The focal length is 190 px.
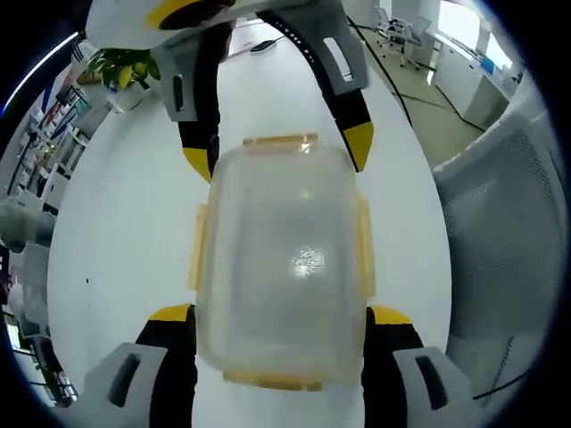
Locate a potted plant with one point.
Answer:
(125,67)

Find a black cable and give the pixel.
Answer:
(387, 75)

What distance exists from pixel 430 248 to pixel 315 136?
194mm

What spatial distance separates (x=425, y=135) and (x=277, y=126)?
1.393m

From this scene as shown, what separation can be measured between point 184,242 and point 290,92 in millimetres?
298

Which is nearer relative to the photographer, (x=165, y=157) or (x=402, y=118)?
(x=402, y=118)

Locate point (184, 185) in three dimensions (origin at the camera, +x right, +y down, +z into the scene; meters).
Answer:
(-0.141, -0.050, 0.239)

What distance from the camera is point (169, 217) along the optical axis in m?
0.224

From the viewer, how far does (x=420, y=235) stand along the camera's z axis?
0.553ft

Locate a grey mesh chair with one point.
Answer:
[508, 250]

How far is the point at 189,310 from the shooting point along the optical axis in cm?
8.7

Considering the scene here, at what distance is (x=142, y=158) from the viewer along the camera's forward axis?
0.291 metres

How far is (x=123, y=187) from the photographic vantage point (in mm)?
273

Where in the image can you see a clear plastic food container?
(281, 259)

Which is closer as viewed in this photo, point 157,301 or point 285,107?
point 157,301

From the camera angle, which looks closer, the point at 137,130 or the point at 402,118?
the point at 402,118

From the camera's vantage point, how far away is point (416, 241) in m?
0.168

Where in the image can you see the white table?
(116, 232)

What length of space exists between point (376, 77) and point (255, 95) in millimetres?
267

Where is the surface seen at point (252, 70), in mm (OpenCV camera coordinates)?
(-76, -361, 346)

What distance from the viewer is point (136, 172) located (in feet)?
0.910

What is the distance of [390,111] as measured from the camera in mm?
238
